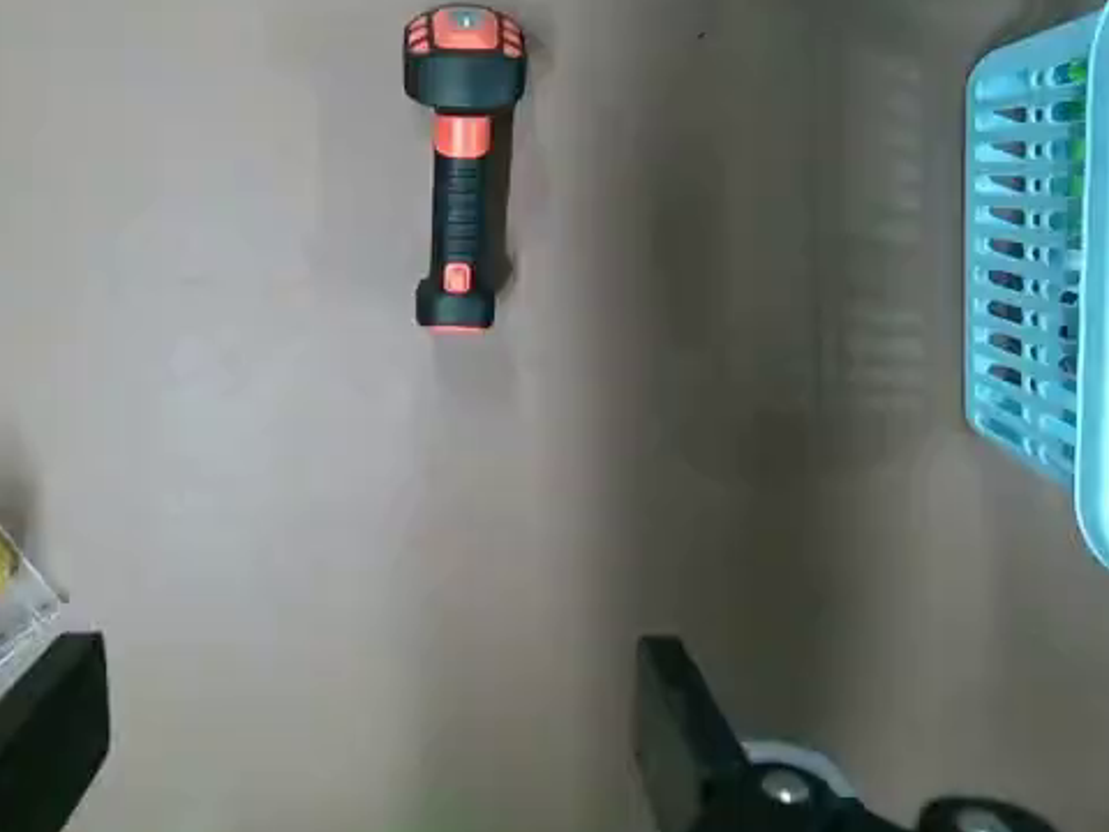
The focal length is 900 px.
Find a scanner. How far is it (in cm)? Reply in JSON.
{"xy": [453, 174], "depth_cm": 51.4}
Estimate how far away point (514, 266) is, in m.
0.59
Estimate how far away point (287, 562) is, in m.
0.63
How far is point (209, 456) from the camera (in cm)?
62.0
